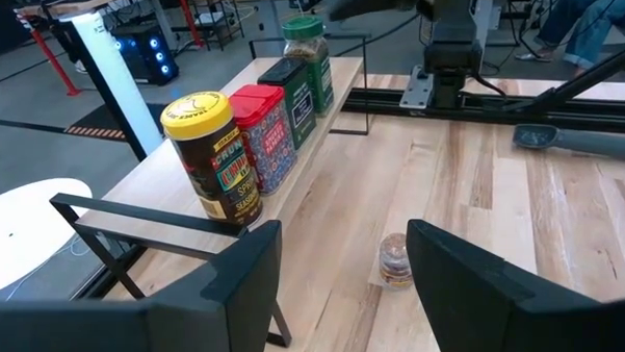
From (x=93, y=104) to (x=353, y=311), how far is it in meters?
3.64

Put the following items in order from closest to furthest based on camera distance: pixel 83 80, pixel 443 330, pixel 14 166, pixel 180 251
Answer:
pixel 443 330
pixel 180 251
pixel 14 166
pixel 83 80

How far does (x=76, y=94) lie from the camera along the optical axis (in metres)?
3.47

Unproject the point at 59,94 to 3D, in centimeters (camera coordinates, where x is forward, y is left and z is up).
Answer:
(354.7, 264.3, 85.4)

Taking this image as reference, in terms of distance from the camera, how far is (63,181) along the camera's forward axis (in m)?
0.93

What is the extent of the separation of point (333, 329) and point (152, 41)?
3605 millimetres

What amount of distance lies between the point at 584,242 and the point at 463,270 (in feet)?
1.44

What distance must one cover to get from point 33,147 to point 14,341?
11.341ft

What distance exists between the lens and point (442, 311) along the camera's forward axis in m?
0.08

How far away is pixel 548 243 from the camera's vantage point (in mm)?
400

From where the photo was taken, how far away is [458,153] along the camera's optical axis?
55.8 centimetres

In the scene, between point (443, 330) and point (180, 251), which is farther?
point (180, 251)

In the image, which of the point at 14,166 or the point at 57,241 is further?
the point at 14,166

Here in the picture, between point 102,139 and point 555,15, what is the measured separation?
345.2cm

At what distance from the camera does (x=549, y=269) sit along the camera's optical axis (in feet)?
1.23

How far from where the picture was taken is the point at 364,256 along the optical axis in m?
0.43

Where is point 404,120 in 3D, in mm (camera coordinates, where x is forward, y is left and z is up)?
(661, -181, 109)

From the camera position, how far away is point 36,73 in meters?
4.26

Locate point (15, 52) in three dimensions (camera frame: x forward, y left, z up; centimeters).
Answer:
(461.0, 402.2, 166.8)

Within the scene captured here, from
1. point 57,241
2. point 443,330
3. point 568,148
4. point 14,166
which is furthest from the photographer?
point 14,166

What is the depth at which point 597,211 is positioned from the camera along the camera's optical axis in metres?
0.42

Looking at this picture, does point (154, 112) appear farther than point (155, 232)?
Yes

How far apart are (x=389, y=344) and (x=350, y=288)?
0.07 metres
